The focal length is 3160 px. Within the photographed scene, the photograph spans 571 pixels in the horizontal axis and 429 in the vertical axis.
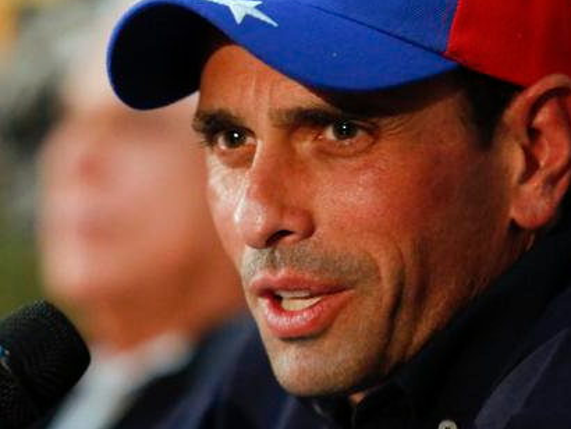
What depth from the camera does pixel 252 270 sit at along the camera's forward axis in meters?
2.81

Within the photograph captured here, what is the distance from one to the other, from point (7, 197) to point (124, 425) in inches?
53.9

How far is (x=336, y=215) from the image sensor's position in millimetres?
2741

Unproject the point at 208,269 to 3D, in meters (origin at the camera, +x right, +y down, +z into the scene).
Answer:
(-0.16, 0.11, 6.42)

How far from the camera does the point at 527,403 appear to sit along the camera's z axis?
2.56 metres

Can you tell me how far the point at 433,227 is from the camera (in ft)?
9.16

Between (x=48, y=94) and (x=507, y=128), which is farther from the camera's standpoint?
(x=48, y=94)

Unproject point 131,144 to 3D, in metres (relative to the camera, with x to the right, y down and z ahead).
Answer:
(-0.33, -0.15, 6.70)

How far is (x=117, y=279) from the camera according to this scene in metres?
6.78

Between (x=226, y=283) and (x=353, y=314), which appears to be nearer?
(x=353, y=314)

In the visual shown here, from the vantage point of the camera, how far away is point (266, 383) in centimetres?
339

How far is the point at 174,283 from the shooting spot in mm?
6533

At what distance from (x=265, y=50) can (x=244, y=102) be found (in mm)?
139

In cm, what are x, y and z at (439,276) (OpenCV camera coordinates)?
(14, 6, 282)

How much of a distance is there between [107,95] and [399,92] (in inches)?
161

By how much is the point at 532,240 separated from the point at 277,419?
439 millimetres

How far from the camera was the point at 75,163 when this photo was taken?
692 centimetres

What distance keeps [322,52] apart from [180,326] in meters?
3.81

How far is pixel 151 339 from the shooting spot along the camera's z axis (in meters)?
6.53

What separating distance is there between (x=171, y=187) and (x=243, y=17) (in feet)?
12.7

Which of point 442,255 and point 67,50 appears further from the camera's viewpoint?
point 67,50
